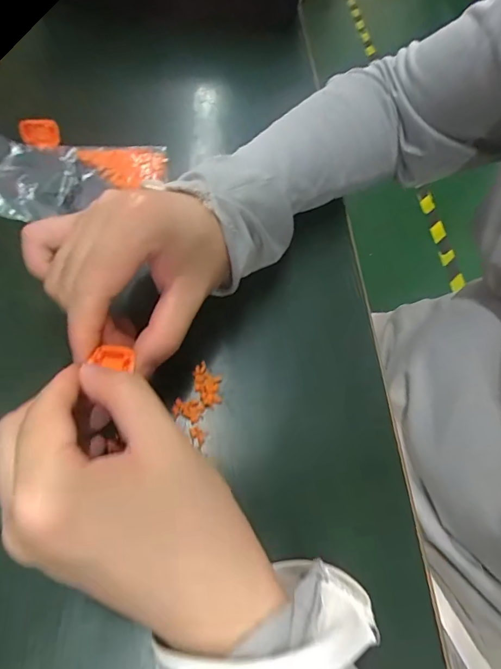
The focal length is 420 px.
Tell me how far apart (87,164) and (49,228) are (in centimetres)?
15.4

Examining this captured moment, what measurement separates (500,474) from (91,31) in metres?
0.594

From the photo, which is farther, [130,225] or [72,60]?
[72,60]

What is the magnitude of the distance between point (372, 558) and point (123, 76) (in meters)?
0.670

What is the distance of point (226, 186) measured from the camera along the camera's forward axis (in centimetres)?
25.9

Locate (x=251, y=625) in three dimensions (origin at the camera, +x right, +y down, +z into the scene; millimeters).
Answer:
(0, 103, 150)

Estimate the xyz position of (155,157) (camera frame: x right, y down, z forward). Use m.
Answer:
(-0.083, -0.154, 0.367)

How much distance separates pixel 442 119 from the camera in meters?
0.335

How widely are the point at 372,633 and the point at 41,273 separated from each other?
0.768ft

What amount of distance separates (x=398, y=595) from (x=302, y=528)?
93 millimetres

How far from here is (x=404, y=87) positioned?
344 millimetres

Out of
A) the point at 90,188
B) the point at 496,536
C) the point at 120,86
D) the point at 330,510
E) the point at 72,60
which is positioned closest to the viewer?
the point at 496,536

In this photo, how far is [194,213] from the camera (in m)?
0.235

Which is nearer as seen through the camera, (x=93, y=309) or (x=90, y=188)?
(x=93, y=309)

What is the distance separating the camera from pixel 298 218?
351 millimetres

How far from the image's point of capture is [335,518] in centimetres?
39.4

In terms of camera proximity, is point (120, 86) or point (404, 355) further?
point (120, 86)

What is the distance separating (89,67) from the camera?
561 mm

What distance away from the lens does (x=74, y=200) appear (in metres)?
0.335

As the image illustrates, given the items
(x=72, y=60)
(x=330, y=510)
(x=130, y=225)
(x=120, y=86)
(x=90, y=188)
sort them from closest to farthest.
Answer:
(x=130, y=225) → (x=90, y=188) → (x=330, y=510) → (x=72, y=60) → (x=120, y=86)

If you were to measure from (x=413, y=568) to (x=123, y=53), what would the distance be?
2.186 ft

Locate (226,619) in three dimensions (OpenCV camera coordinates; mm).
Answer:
(-8, 101, 149)

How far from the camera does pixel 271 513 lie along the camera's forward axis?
1.300 ft
